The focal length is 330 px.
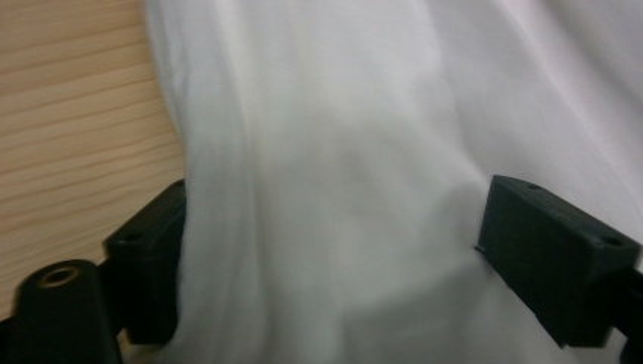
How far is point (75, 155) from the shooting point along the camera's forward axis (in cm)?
11.7

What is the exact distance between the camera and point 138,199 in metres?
0.112

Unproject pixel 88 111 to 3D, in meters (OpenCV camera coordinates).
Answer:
(-0.088, -0.027, 0.123)

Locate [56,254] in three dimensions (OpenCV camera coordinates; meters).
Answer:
(-0.085, 0.023, 0.104)

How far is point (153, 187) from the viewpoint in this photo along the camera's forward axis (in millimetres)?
113

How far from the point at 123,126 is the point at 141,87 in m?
0.018

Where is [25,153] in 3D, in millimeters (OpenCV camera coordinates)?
(-106, -10, 117)

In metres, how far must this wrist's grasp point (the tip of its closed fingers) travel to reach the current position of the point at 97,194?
0.082

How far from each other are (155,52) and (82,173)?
0.169ft

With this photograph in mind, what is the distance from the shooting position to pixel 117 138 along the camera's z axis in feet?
0.386

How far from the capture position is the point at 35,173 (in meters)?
0.116

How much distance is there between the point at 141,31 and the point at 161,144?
68mm

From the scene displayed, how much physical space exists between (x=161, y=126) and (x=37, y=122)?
0.057 metres

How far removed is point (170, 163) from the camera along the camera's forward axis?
0.099 metres

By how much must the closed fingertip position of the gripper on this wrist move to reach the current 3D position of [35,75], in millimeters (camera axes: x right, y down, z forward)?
(-119, -38, 22)

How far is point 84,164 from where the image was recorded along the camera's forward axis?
0.381 feet

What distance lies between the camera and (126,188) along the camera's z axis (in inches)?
4.43

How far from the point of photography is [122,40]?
137 mm

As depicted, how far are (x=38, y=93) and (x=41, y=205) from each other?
47 millimetres

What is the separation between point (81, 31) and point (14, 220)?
0.083 meters
